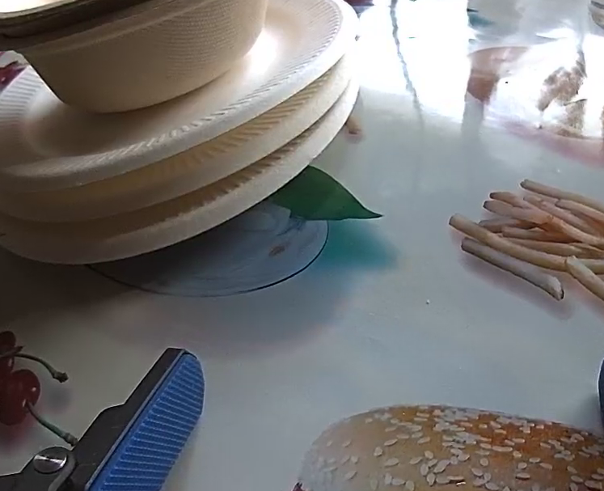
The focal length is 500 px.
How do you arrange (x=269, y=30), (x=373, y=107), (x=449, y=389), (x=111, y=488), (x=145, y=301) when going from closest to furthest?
(x=111, y=488) → (x=449, y=389) → (x=145, y=301) → (x=373, y=107) → (x=269, y=30)

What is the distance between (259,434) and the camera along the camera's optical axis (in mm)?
113

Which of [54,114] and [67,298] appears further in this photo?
[54,114]

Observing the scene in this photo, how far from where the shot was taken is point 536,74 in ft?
0.634

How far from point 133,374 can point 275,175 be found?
7.3 centimetres

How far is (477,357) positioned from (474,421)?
0.017m

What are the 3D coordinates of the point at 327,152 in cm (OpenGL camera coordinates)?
(0.9, 3.3, -17.6)

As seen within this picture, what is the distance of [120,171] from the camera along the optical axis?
136mm

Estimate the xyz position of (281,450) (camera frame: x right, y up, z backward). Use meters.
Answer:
(-0.006, -0.047, -0.109)

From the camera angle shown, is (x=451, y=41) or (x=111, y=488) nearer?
(x=111, y=488)

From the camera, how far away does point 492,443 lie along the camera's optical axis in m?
0.101

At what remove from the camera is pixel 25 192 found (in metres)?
0.145

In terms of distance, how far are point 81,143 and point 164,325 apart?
0.081m

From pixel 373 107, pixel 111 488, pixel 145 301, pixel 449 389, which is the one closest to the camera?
pixel 111 488

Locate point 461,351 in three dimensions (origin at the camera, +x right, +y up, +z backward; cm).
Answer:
(3.9, -2.7, -11.8)

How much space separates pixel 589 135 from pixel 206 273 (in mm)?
146

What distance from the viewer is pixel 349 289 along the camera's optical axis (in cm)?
13.6

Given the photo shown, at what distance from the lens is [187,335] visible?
135 millimetres

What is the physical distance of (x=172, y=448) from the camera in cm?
10.2

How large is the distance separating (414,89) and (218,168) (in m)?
0.096

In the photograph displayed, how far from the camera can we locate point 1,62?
0.303 m

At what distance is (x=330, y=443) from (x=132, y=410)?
0.149ft
